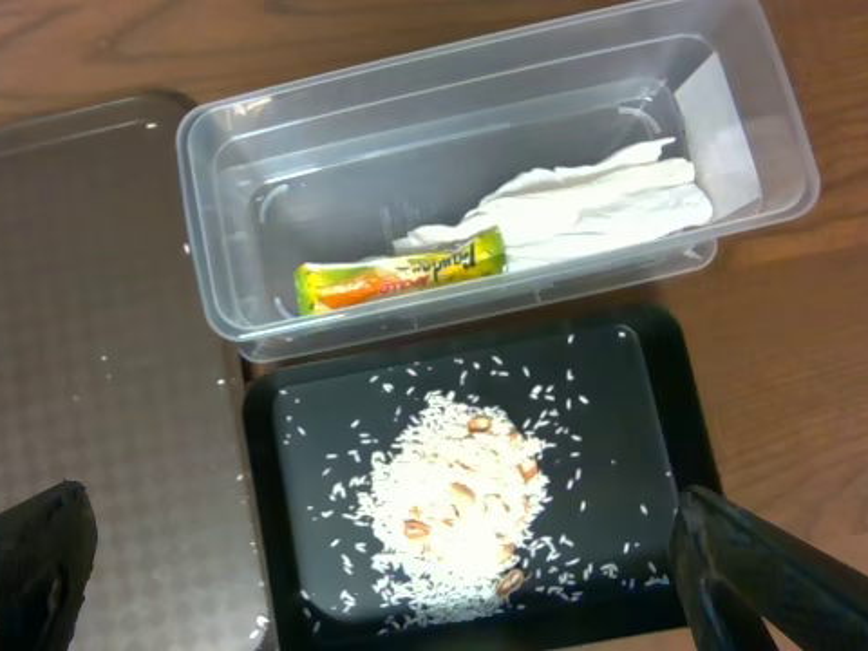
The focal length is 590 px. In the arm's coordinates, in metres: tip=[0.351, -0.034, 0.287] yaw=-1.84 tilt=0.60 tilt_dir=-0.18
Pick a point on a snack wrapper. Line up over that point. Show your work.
Snack wrapper: at (333, 286)
Going straight down, the gripper lands at: (401, 452)
Error right in the image ~ -0.043 m
Error up in the image ~ 0.103 m
Image right, in the arm's axes = (cos(yaw), sin(yaw)) = (cos(-1.84), sin(-1.84)) = (-0.266, -0.964)
Image up, in the arm's axes = (-sin(yaw), cos(yaw)) = (0.964, -0.266)
Move = error right * image right + error up * image up = -0.043 * (-0.266, -0.964) + 0.103 * (0.964, -0.266) = (0.111, 0.014) m
New position = tip + move = (0.351, -0.034) + (0.111, 0.014) = (0.462, -0.020) m
Length of the move = sqrt(0.111**2 + 0.014**2) = 0.112 m
Lined up to begin with (within 0.02 m)? 0.112 >= 0.02, so no
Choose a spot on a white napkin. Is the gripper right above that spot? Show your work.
White napkin: at (566, 210)
Going straight down, the gripper lands at: (401, 452)
Error right in the image ~ 0.105 m
Error up in the image ~ 0.153 m
Image right, in the arm's axes = (cos(yaw), sin(yaw)) = (cos(-1.84), sin(-1.84)) = (-0.266, -0.964)
Image up, in the arm's axes = (-sin(yaw), cos(yaw)) = (0.964, -0.266)
Move = error right * image right + error up * image up = 0.105 * (-0.266, -0.964) + 0.153 * (0.964, -0.266) = (0.120, -0.142) m
New position = tip + move = (0.351, -0.034) + (0.120, -0.142) = (0.471, -0.176) m
Length of the move = sqrt(0.120**2 + (-0.142)**2) = 0.186 m
Lined up (within 0.02 m)? 0.186 >= 0.02, so no
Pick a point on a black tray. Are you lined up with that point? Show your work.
Black tray: at (639, 422)
Going straight down, the gripper lands at: (401, 452)
Error right in the image ~ 0.152 m
Error up in the image ~ 0.020 m
Image right, in the arm's axes = (cos(yaw), sin(yaw)) = (cos(-1.84), sin(-1.84)) = (-0.266, -0.964)
Image up, in the arm's axes = (-sin(yaw), cos(yaw)) = (0.964, -0.266)
Move = error right * image right + error up * image up = 0.152 * (-0.266, -0.964) + 0.020 * (0.964, -0.266) = (-0.021, -0.152) m
New position = tip + move = (0.351, -0.034) + (-0.021, -0.152) = (0.330, -0.186) m
Length of the move = sqrt((-0.021)**2 + (-0.152)**2) = 0.153 m
Lined up (within 0.02 m)? 0.153 >= 0.02, so no
